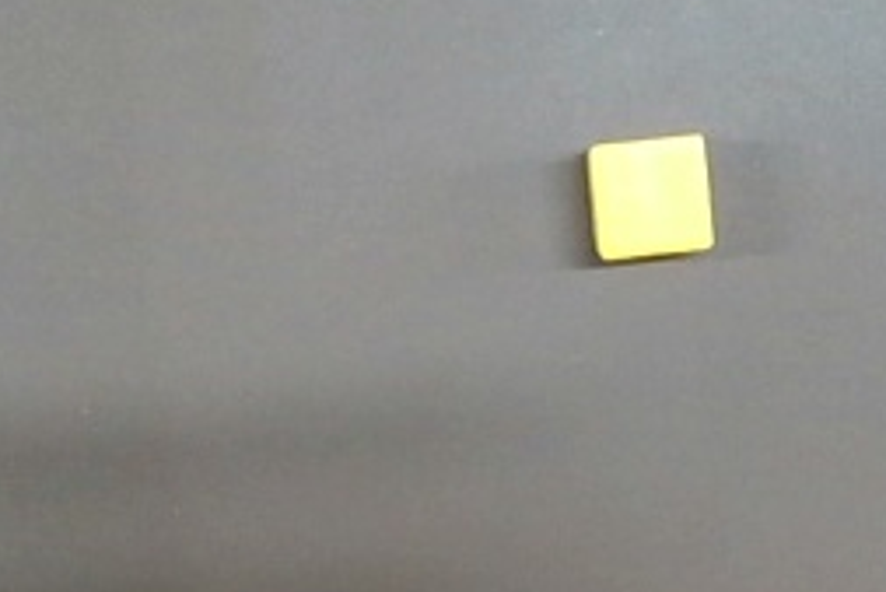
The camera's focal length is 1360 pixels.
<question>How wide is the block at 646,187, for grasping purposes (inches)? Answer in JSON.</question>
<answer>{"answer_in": 2.0}</answer>
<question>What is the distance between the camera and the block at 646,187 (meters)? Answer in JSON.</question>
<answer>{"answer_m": 0.598}</answer>
